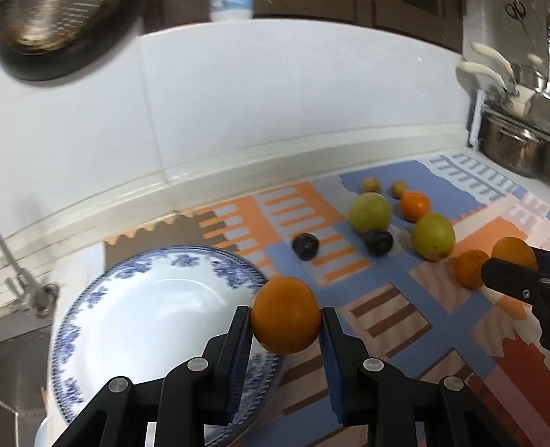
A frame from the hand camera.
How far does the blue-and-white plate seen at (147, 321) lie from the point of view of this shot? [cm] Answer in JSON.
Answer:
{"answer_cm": 20.7}
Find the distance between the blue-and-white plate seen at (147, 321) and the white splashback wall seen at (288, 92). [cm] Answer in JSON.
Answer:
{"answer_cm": 33.1}
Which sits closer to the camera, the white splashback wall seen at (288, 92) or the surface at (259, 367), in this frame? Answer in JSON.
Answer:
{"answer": "surface at (259, 367)"}
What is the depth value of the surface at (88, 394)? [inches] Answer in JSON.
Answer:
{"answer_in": 5.6}
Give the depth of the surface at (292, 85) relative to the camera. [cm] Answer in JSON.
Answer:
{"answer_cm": 34.6}
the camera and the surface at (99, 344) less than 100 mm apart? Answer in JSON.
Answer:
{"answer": false}
